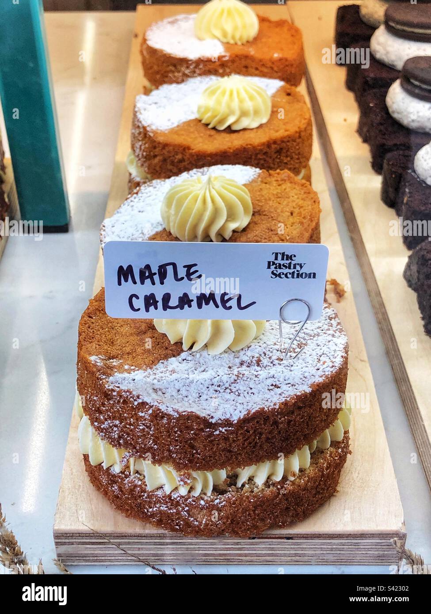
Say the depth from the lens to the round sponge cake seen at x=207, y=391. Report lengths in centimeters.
42.9 cm.
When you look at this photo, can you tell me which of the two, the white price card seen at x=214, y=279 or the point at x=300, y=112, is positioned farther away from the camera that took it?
The point at x=300, y=112.
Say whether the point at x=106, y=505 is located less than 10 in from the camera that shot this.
No.
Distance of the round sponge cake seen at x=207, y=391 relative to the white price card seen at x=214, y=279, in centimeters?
4.3 cm.
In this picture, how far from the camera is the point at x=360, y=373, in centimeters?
52.7 cm.
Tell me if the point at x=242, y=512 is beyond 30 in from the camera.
No.
